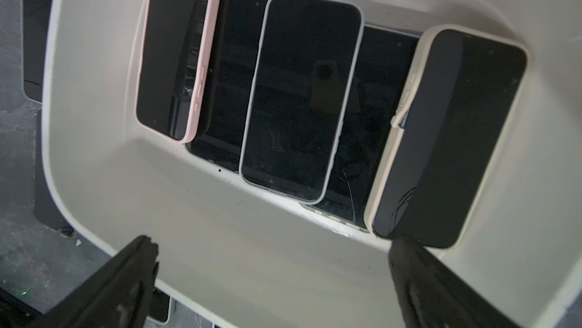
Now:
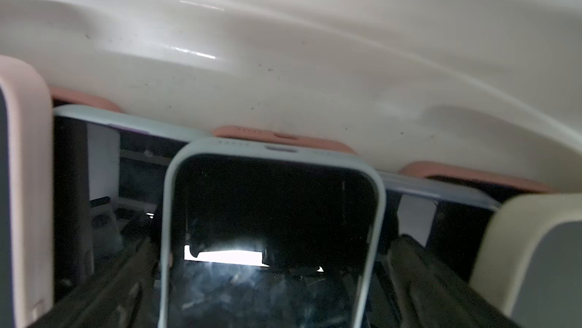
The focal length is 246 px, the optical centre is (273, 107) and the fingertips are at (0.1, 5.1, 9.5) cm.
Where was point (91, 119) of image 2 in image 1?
out of view
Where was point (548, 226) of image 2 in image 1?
[437, 31]
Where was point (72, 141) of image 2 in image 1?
out of view
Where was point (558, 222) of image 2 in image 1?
[442, 29]
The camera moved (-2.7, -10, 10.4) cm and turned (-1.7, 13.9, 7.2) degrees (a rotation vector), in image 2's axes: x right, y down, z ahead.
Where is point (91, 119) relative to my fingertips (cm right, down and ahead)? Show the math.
Same point in image 1: out of view, so can't triangulate
Depth ~ 9.0 cm
Right of the camera = (x - centre x) * depth / focal length = (91 - 273) * 9.0 / 246 = -6.7 cm
Down from the camera = (y - centre y) * depth / focal length = (119 - 107) * 9.0 / 246 = 0.4 cm
Offset = (right, down, depth) - fingertips = (-6.7, 0.4, 9.0) - (0.1, 5.1, 9.5) = (-6.8, -4.7, -0.5) cm
Between the fingers? no
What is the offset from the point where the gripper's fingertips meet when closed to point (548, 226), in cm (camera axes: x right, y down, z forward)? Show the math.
Same point in image 1: (437, 31)
Lens distortion: small, but non-square pixels can throw off triangulation
Depth ~ 8.1 cm
Right of the camera ~ 9.1 cm
Down from the camera ~ 3.6 cm
Offset = (right, down, depth) - fingertips = (9.1, 3.6, 8.1) - (0.1, 5.1, 9.5) = (9.0, -1.5, -1.4) cm
Between the fingers? no
